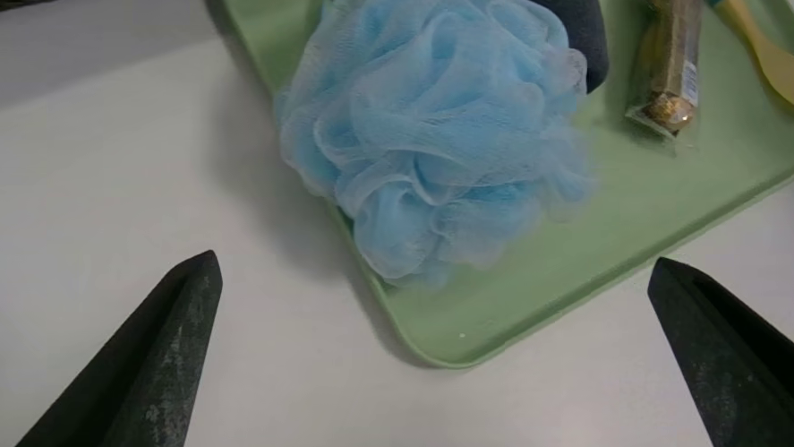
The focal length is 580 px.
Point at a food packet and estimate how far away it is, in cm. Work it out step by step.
Position in the image: (662, 94)
Opposite edges: (639, 51), (698, 55)
Size in the image = sqrt((698 - 639)**2 + (55 - 51)**2) = 59 px
Physical size ~ 3.5 cm
Distance = focal length * physical size / size in the image = 580 * 3.5 / 59 = 34.4 cm
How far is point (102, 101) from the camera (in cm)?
29.3
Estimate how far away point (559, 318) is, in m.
0.331
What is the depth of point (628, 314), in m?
0.343
